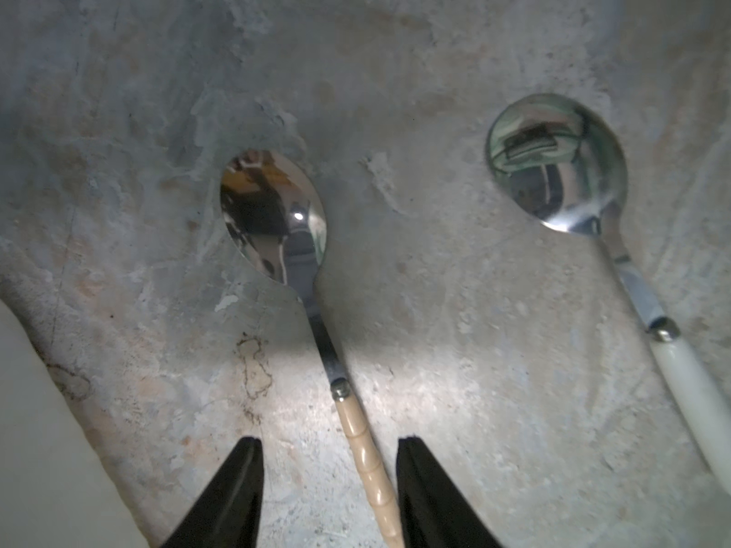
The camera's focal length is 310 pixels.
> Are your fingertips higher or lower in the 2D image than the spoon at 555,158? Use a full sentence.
The fingertips are lower in the 2D image.
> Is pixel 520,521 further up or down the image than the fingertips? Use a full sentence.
In the image, pixel 520,521 appears further down.
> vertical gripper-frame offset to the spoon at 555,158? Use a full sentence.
The TCP, moving up or down in the tool frame to center on the spoon at 555,158, needs to go 7 cm up.
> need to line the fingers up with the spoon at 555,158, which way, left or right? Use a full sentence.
The lateral correction needed for the spoon at 555,158 is to the right.
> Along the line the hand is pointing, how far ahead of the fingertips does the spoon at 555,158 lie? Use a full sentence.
To be level with the spoon at 555,158, the gripper must still advance 6 cm.
